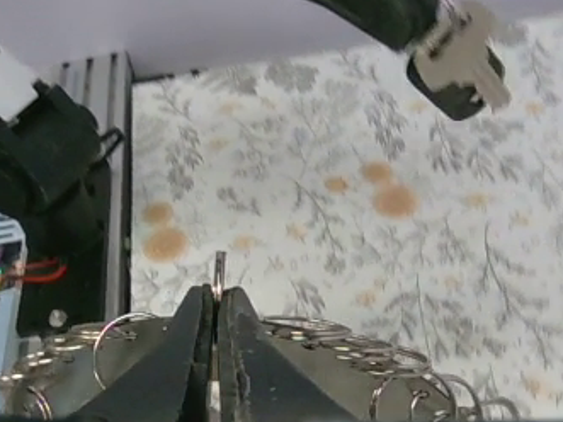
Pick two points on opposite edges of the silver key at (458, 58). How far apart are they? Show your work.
Real span ≈ 2.0 cm
Edges: (415, 66), (487, 53)
Span in pixels = √((487 - 415)² + (66 - 53)²) = 73 px
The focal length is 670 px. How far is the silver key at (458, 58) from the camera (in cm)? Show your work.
Distance from the camera = focal length × real span / span in pixels = 670 × 2.0 / 73 = 18.4 cm
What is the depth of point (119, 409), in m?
0.081
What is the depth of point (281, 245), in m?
0.559
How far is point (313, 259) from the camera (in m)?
0.543
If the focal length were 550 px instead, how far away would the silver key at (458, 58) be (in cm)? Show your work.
Distance from the camera = focal length × real span / span in pixels = 550 × 2.0 / 73 = 15.1 cm
